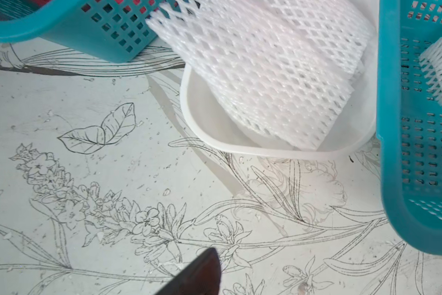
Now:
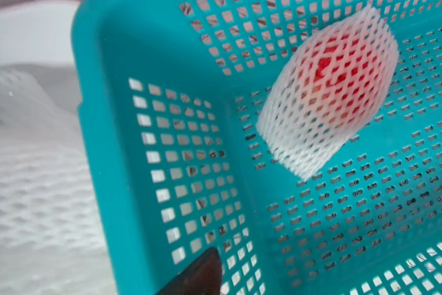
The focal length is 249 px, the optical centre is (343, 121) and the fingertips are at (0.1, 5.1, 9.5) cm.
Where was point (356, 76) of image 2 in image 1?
out of view
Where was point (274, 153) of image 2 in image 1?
[436, 72]
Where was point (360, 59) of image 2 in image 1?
out of view
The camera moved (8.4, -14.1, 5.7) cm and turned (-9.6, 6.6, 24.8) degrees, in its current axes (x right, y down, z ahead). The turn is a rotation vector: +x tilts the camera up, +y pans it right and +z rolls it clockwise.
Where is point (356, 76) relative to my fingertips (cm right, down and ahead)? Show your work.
In image 1: out of view, so can't triangulate
Depth by eye ≈ 17.9 cm
Right of the camera ≈ 1.0 cm
Down from the camera ≈ -3.0 cm
Offset = (right, down, depth) − fingertips = (1.0, -3.0, 17.9) − (0.1, 5.1, 9.5) = (0.9, -8.1, 8.4) cm
Would the fingertips close on that exact spot? no
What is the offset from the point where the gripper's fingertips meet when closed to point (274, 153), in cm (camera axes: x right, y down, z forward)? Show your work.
In image 1: (436, 72)
Lens distortion: small
Corrected for the turn = (436, 72) rotated by (9.6, -6.6, -24.8) degrees = (371, 0)
Disparity in y = 0 − 153 = -153 px
Pixels from centre = 0 − 121 = -121 px
Depth = (focal length × move down − pixels from centre × move ahead) ÷ disparity = (249 × (-14.1) − (-121) × 5.7) ÷ (-153) = (-3510.9 − (-689.7)) ÷ (-153) = -2821.2 ÷ (-153) = 18.4 cm
Right of the camera ≈ -5.1 cm
Down from the camera ≈ 2.2 cm
Offset = (right, down, depth) − fingertips = (-5.1, 2.2, 18.4) − (0.1, 5.1, 9.5) = (-5.2, -2.9, 8.9) cm
Would the fingertips close on that exact spot? no
